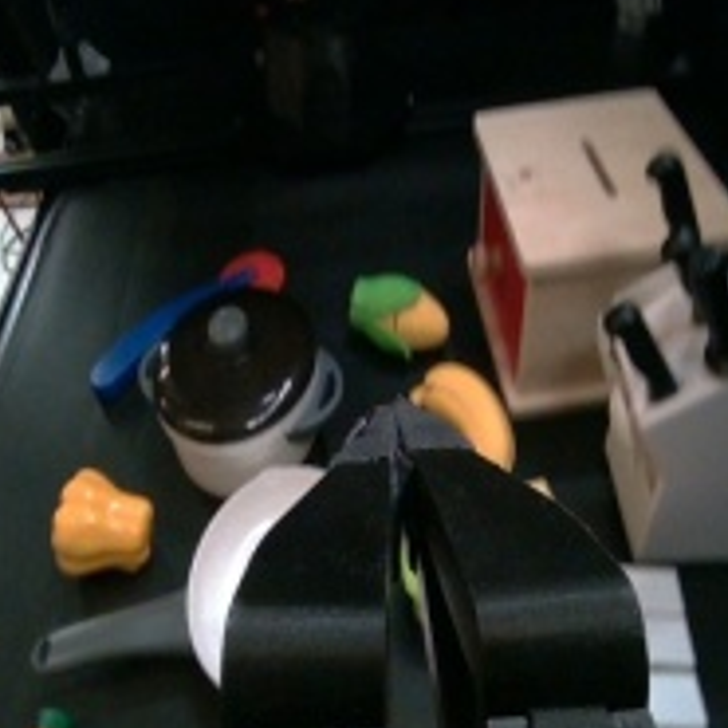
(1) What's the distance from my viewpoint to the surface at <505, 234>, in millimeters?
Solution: The depth is 437 mm.
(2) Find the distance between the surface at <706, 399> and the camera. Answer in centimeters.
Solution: Maybe 30.6 cm.
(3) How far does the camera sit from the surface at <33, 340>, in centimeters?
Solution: Around 54.1 cm.
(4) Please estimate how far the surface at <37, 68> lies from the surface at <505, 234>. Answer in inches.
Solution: I'd say 28.5 in.
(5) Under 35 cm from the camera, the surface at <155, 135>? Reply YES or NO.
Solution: NO
